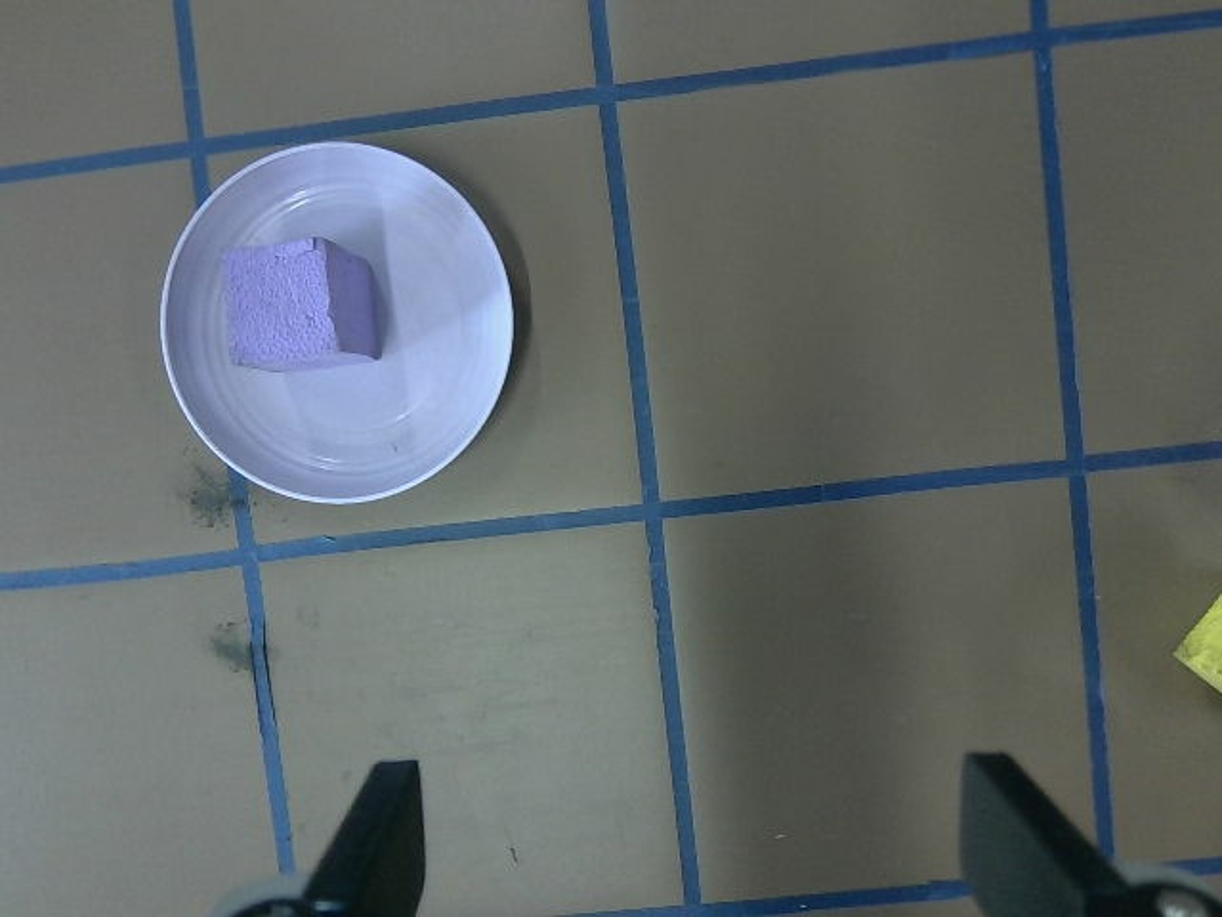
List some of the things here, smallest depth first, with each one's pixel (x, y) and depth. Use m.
purple foam block: [298, 302]; 0.448 m
white plate: [365, 432]; 0.512 m

